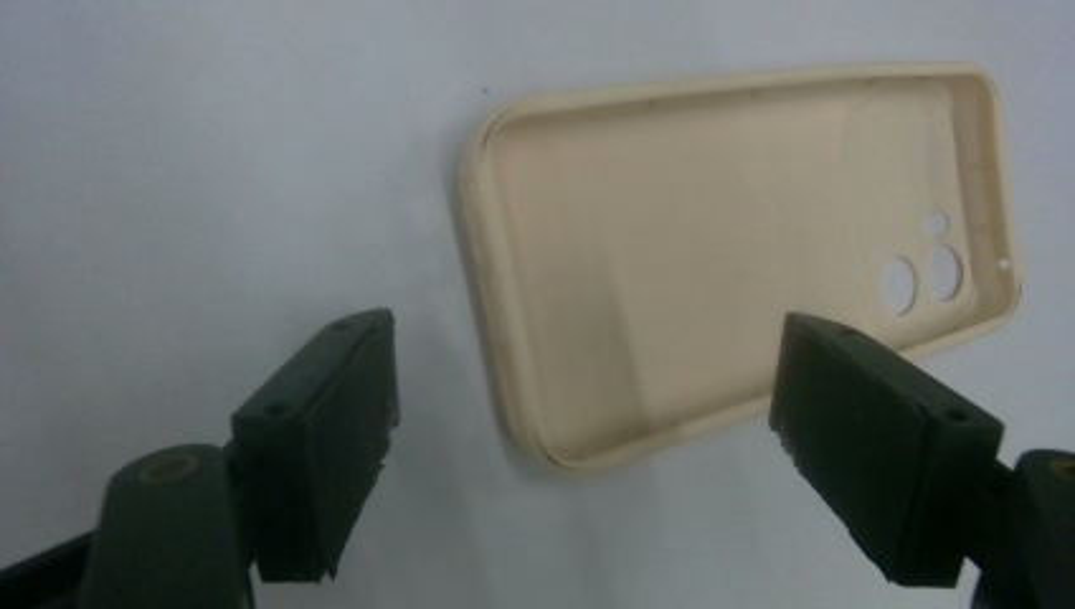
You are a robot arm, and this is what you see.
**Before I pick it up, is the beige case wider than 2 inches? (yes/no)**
Yes

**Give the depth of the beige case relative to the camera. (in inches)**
The depth is 5.5 inches.

